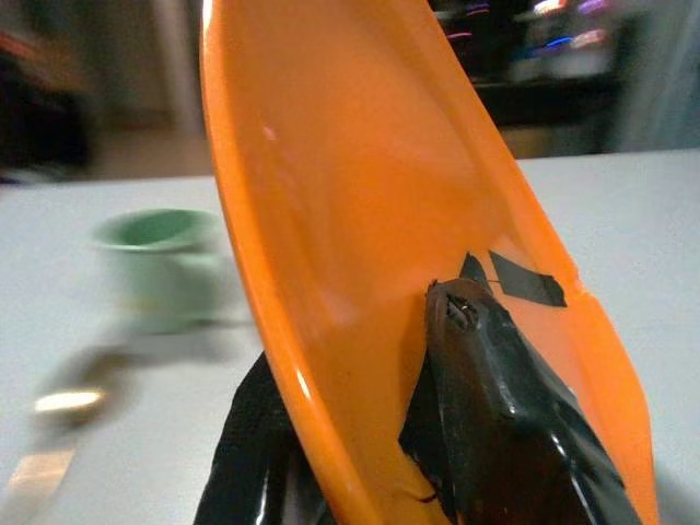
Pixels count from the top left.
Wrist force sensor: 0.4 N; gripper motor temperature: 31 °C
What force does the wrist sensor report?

The wrist sensor reports a force of 0.4 N.

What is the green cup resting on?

A white tabletop

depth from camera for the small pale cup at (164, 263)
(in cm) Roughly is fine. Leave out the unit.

34

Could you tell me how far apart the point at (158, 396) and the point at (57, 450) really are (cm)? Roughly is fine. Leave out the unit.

6

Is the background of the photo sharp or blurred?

The background is clearly blurred.

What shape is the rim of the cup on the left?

The rim is round, appearing as an oval from this angle.

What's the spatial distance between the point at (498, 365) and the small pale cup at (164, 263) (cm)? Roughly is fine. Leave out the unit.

32

